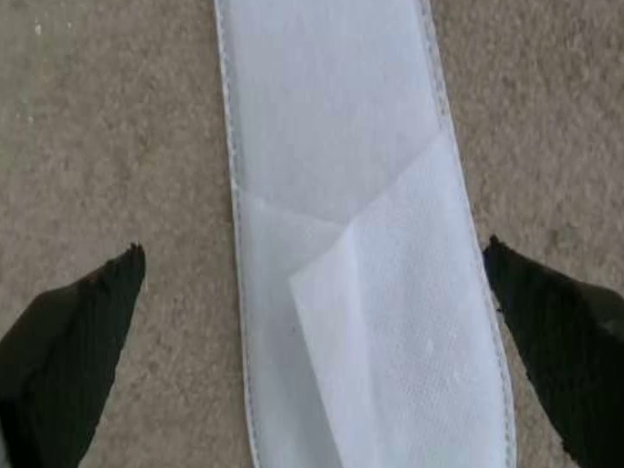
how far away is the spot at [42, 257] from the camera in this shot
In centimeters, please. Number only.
18.6

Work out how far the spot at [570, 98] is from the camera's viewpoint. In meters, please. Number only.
0.172

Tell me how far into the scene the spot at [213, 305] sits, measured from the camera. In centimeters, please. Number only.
18.2

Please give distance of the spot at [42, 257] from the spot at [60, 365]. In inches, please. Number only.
5.3

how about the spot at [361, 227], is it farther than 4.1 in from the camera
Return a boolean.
true

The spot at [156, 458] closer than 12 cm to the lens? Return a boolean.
false

